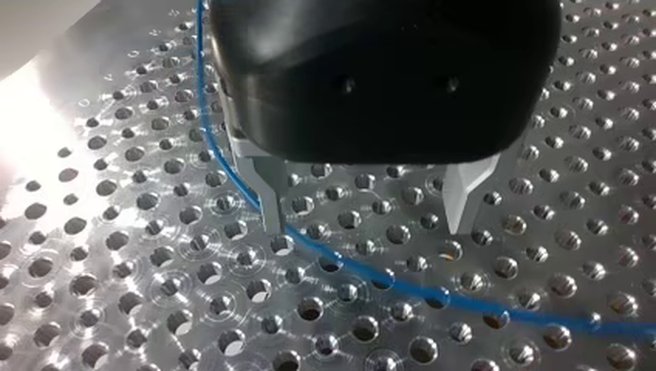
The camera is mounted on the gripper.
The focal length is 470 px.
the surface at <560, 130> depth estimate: 0.212 meters
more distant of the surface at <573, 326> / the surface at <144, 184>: The surface at <144, 184>
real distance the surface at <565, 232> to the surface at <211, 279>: 0.135 meters
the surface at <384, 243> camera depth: 0.180 meters
